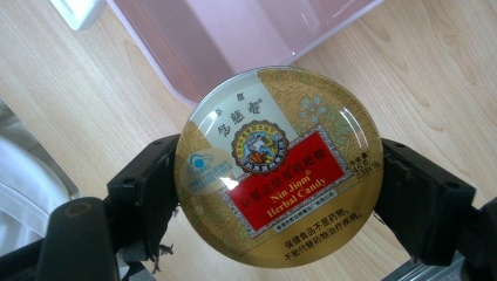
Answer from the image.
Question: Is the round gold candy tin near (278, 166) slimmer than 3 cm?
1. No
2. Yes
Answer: 1.

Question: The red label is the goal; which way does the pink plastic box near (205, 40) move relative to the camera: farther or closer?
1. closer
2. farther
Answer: 1.

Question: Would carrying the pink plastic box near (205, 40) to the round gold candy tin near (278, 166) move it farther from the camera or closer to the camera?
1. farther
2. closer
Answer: 2.

